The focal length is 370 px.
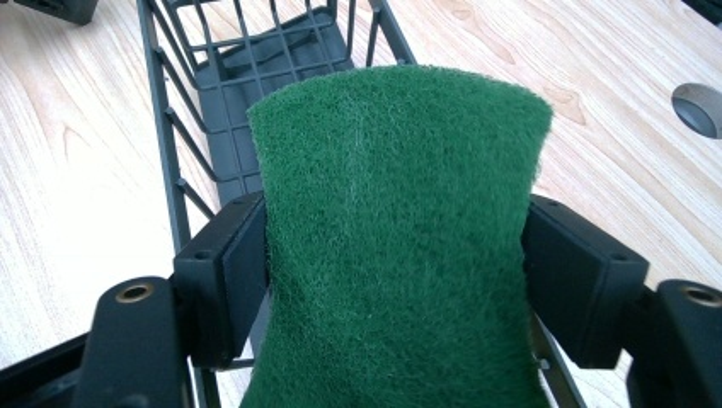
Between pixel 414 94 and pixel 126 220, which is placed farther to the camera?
pixel 126 220

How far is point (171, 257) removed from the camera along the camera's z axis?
0.660 ft

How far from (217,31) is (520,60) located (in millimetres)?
224

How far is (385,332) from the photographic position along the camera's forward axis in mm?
76

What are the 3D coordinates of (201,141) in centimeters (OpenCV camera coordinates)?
(-9.8, -3.8, 22.7)

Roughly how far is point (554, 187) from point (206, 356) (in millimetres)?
231

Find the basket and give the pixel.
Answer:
(215, 111)

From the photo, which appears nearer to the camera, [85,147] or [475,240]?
[475,240]

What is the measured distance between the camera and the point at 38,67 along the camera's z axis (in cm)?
24.1

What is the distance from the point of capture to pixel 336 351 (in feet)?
0.248

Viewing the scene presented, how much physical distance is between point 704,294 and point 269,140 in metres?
0.090

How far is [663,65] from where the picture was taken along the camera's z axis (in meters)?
0.287

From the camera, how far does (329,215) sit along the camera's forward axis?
0.083 m

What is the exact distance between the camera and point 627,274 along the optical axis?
0.065 metres

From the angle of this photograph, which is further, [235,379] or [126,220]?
[126,220]

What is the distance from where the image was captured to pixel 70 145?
0.728 feet

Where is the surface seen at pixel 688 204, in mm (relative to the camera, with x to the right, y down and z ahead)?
(216, 1, 242)

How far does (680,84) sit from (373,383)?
1.128 feet
